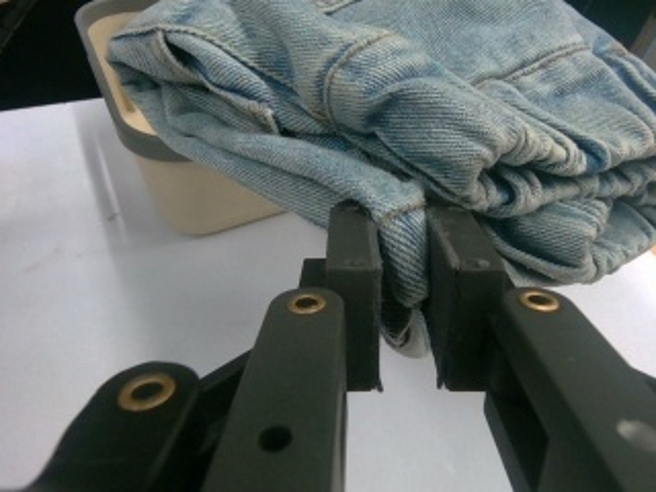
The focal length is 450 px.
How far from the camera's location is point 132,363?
0.259 metres

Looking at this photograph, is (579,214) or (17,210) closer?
(579,214)

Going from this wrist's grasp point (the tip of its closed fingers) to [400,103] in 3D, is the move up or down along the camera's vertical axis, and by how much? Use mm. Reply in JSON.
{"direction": "up", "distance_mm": 40}

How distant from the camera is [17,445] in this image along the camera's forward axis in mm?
229

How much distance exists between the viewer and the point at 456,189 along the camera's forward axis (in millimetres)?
107

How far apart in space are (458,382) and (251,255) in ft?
0.796

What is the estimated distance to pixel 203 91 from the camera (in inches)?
5.27

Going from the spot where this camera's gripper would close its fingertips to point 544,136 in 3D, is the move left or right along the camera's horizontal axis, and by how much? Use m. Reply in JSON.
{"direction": "right", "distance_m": 0.038}

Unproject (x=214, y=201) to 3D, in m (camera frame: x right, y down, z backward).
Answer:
(-0.073, -0.029, -0.296)

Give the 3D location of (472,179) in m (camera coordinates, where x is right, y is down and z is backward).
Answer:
(0.034, -0.016, -0.104)

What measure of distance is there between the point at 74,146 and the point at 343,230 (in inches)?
14.01

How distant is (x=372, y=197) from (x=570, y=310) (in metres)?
0.049

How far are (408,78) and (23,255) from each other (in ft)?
0.972

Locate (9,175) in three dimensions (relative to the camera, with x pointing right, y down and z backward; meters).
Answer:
(-0.235, -0.053, -0.349)

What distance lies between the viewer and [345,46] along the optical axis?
106 mm

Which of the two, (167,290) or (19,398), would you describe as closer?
(19,398)

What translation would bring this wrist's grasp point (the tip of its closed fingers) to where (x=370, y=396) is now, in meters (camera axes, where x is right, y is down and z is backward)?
(0.006, 0.080, -0.144)

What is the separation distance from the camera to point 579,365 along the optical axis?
0.058m

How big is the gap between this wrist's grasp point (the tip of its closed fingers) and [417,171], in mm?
26

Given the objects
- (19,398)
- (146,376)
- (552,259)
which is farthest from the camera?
(19,398)

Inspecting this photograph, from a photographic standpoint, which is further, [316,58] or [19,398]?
[19,398]

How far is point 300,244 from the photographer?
325 millimetres

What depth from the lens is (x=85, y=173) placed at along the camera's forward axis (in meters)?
0.355

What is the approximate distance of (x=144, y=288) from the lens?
0.292 meters

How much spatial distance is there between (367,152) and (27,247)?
0.281 m

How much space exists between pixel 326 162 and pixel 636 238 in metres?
0.120

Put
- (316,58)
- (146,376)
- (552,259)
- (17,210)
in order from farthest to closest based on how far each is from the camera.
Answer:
(17,210)
(552,259)
(316,58)
(146,376)
